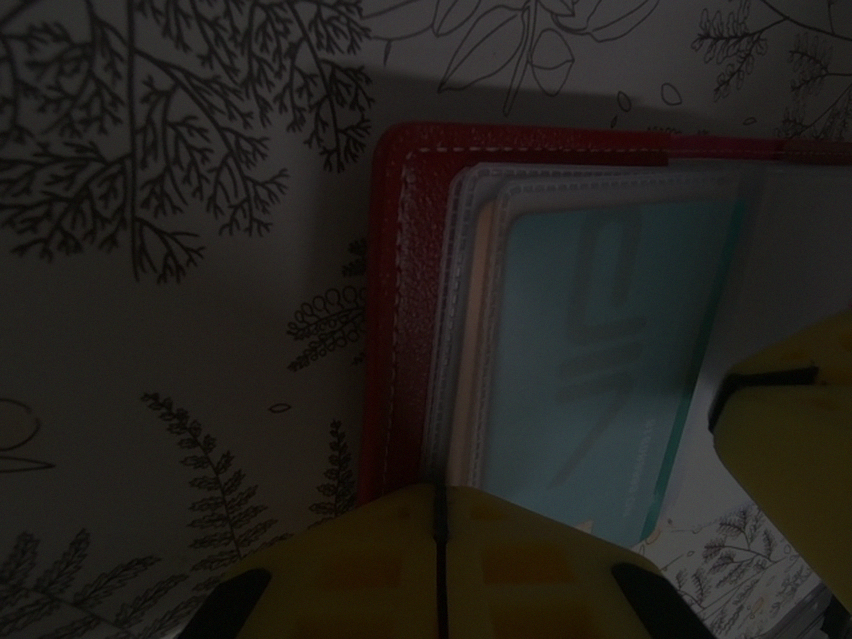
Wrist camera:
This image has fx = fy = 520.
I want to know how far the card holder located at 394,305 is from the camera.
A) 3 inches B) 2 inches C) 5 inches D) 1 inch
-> A
